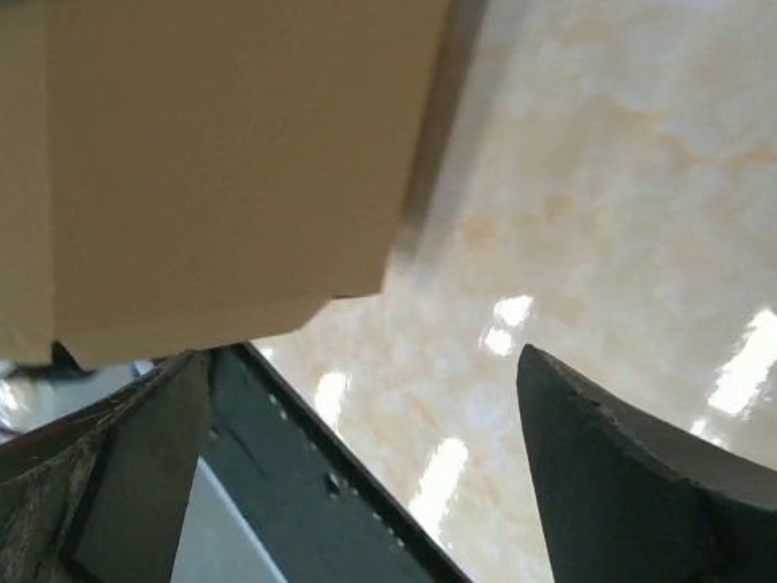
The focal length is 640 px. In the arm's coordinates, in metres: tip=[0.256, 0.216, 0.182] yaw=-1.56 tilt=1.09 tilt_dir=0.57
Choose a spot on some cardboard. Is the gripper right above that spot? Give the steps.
Cardboard: pixel (180, 133)
Where the gripper would land: (653, 318)
Gap right in the image ≈ -0.109 m
Gap up in the image ≈ 0.070 m
Image right, in the arm's axes = (cos(yaw), sin(yaw)) = (cos(-1.56), sin(-1.56)) = (0.011, -1.000)
Image up, in the arm's axes = (-sin(yaw), cos(yaw)) = (1.000, 0.011)
Move = gap right × image right + gap up × image up = -0.109 × (0.011, -1.000) + 0.070 × (1.000, 0.011) = (0.069, 0.110) m
Target = tip + move = (0.256, 0.216) + (0.069, 0.110) = (0.325, 0.326) m
Distance to move = √(0.069² + 0.110²) = 0.130 m
Lined up (within 0.02 m)? 0.130 ≥ 0.02, so no
